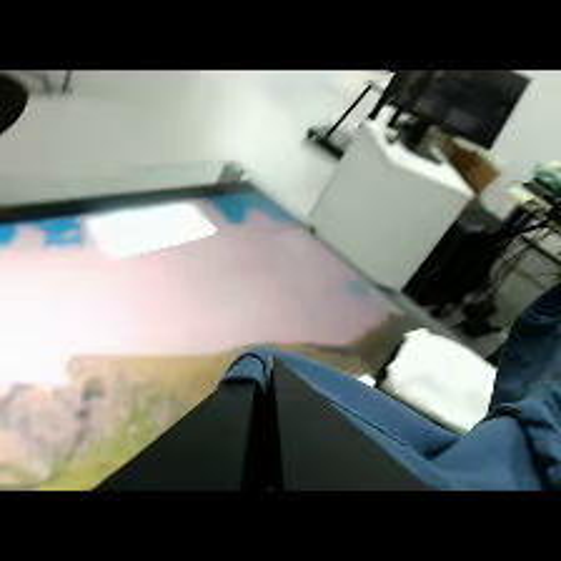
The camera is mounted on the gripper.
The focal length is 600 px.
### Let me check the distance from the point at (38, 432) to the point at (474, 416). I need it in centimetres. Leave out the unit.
71.8

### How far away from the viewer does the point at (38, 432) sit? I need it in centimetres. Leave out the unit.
67.9

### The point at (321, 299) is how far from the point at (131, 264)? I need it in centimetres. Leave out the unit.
39.4

